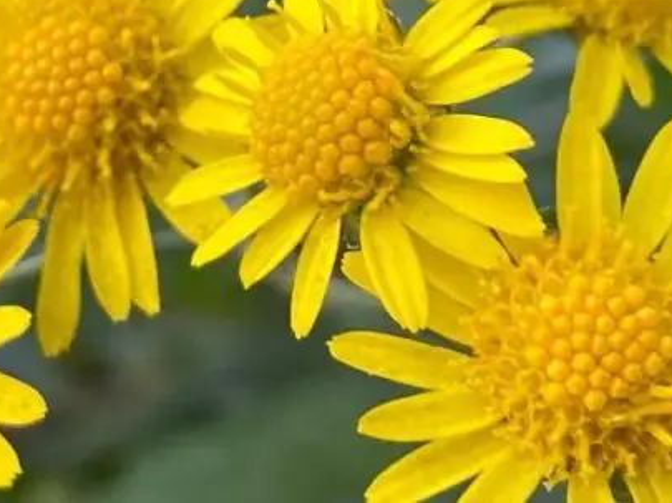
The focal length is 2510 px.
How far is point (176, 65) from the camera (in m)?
0.126
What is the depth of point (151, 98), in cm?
12.5
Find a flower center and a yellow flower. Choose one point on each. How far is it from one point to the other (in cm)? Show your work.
Flower center: pixel (583, 357), depth ≈ 11.4 cm
Yellow flower: pixel (72, 68), depth ≈ 12.3 cm
Gap across the image ≈ 2.7 cm
Depth gap = 12.3 - 11.4 = 0.9 cm
Straight-line distance = √(gap across the image² + depth gap²) = √(2.7² + 0.9²) = 2.8 cm
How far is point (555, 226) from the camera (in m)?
0.120
